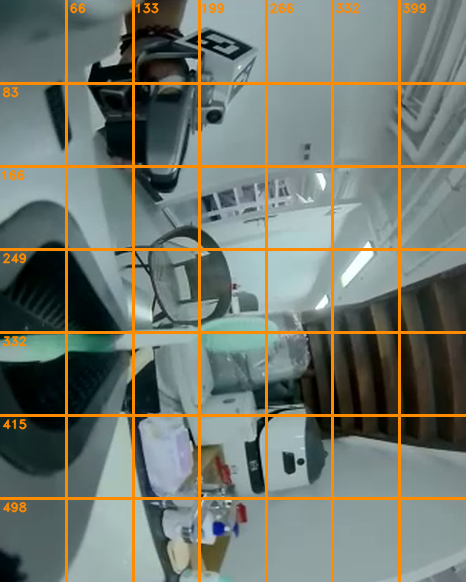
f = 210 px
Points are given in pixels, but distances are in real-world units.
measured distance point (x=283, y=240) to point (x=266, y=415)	8 ft.
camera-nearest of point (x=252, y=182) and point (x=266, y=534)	Point (x=266, y=534).
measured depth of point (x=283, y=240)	10 ft.
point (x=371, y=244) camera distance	8 ft.
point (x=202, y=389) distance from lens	3 ft.
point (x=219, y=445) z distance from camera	3 ft.
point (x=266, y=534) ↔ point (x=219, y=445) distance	2 ft.
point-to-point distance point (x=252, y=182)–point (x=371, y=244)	5 ft.
